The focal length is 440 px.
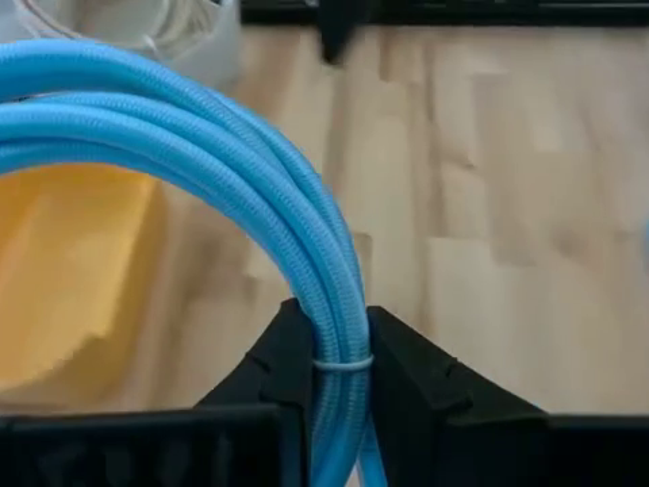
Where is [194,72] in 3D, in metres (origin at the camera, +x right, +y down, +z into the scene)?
(-0.118, -0.155, 0.391)

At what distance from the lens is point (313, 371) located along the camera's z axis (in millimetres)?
71

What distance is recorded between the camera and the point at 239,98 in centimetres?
41.3

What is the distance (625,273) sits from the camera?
29.7 cm

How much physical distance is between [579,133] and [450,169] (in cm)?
11.4

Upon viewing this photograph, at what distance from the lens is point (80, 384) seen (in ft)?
0.781

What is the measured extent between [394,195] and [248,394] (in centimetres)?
29.2

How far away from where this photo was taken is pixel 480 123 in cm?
38.0

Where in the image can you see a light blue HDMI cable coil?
(138, 122)

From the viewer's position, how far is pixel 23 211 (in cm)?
34.0

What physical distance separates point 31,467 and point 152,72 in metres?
0.071

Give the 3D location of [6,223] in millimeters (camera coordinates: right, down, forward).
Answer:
(-248, -15, 327)

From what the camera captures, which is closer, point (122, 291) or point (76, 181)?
point (122, 291)

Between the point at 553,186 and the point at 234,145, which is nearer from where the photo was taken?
the point at 234,145

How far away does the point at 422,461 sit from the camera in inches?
2.53

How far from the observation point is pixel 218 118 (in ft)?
0.279

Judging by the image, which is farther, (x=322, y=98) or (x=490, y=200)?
(x=322, y=98)

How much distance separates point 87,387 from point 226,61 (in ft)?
1.025
